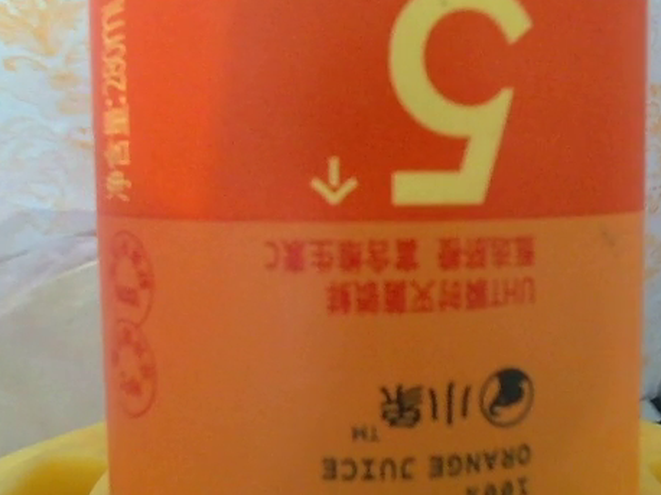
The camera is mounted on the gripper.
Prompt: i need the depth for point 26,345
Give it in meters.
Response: It's 0.252 m away.

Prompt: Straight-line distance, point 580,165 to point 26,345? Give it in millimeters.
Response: Straight line: 258 mm.

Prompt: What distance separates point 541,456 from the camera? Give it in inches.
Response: Close to 1.9 in.

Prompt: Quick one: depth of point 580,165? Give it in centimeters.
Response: Looks like 4.8 cm.

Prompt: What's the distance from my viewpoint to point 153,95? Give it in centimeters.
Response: Looks like 5.0 cm.

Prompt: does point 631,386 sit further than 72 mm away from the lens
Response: No

